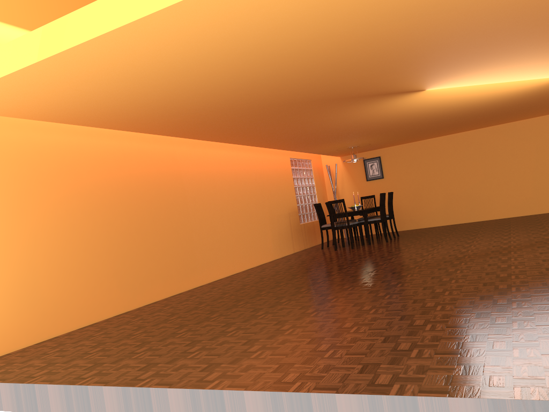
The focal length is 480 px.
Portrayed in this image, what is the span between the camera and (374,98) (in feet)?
15.6

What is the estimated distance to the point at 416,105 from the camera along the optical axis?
215 inches

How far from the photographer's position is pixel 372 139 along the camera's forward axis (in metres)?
8.02

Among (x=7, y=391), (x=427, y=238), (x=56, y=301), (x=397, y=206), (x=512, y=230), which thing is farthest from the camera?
(x=397, y=206)

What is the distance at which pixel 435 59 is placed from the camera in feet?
12.0

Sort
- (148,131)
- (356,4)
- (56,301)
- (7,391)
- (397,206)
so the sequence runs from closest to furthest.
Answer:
(356,4)
(7,391)
(56,301)
(148,131)
(397,206)

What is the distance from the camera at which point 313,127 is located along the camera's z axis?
5913 millimetres

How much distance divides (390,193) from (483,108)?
2.24m

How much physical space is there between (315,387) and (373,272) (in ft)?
9.65

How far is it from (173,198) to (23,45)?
3167mm

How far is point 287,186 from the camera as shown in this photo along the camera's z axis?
8.53m

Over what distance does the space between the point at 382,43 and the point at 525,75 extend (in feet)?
8.14

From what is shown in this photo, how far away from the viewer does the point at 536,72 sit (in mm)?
4684

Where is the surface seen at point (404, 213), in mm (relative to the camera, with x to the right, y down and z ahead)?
(2619, 157, 9577)

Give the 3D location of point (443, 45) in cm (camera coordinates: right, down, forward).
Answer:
(119, -112, 334)

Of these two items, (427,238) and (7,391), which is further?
(427,238)

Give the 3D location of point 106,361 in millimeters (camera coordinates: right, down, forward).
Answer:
(-1023, 948, 2894)

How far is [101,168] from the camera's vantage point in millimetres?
4681

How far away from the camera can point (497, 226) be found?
7.52m

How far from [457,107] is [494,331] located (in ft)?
14.3

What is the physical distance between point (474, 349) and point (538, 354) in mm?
254

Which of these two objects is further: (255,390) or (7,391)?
(7,391)

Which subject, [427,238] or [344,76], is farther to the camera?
[427,238]
